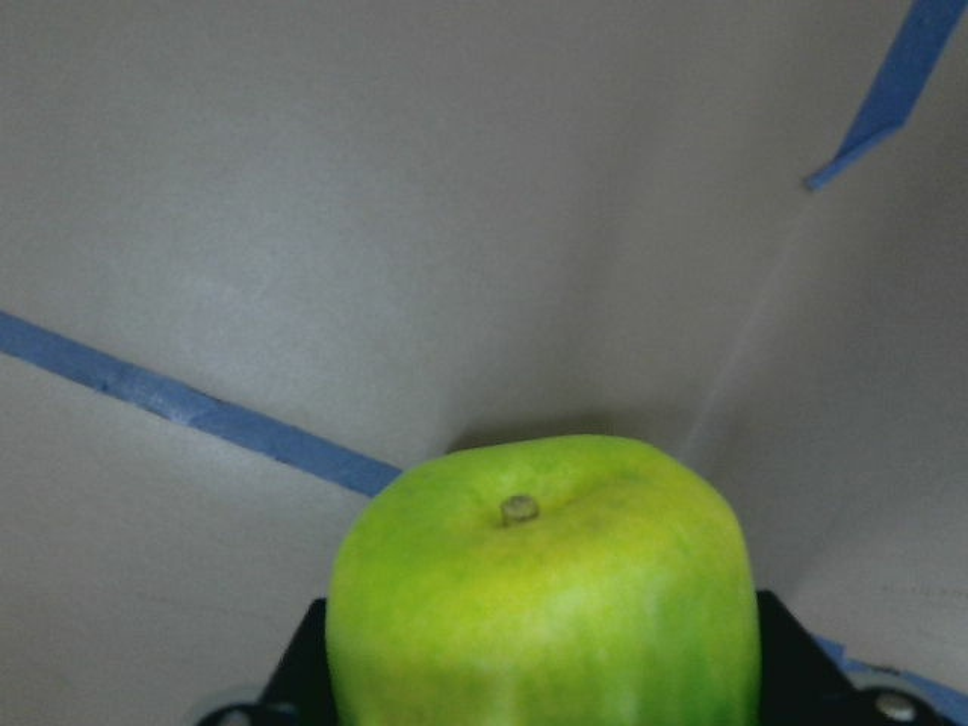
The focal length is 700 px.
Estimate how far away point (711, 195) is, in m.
0.149
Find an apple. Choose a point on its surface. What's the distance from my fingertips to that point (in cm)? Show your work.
Where the fingertips would meet: pixel (539, 618), depth ≈ 16.0 cm
Apple: pixel (560, 581), depth ≈ 11.5 cm
Ahead = object depth - fingertip depth = 11.5 - 16.0 = -4.5 cm
Right of the fingertips ≈ 0.0 cm
Down from the fingertips ≈ -2.2 cm
Total distance = sqrt(ahead^2 + right^2 + down^2) = sqrt((-4.5)^2 + 0.0^2 + (-2.2)^2) = 5.0 cm
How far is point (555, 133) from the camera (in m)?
0.149
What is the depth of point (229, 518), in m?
0.177
